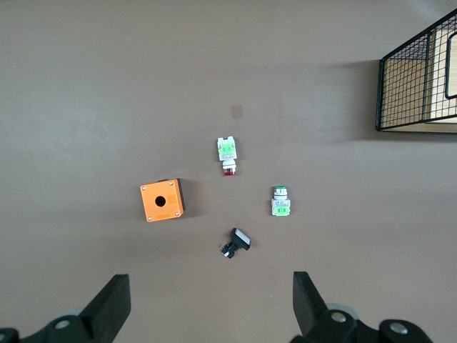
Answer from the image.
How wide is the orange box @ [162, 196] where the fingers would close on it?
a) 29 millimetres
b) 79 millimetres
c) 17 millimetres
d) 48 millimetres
b)

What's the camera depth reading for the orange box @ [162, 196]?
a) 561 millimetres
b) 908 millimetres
a)

